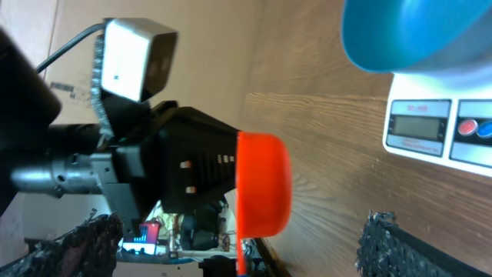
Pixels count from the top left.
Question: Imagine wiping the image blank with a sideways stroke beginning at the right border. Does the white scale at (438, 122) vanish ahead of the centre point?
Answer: yes

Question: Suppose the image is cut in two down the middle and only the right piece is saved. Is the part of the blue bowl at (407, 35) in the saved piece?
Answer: yes

